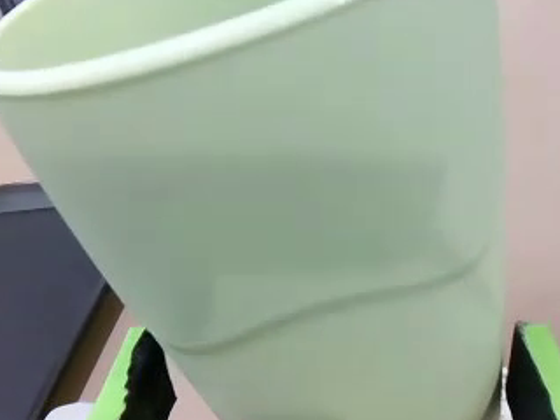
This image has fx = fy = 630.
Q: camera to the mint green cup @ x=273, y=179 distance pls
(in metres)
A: Roughly 0.065 metres from the viewpoint.
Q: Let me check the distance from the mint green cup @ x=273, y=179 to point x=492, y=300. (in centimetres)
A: Estimated: 5.0 centimetres.
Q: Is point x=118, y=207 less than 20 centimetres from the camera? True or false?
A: True.
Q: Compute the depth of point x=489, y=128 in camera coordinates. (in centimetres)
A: Close to 7.8 centimetres.
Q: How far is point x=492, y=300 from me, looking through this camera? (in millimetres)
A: Close to 97 millimetres.
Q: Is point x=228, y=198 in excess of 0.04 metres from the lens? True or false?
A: True.
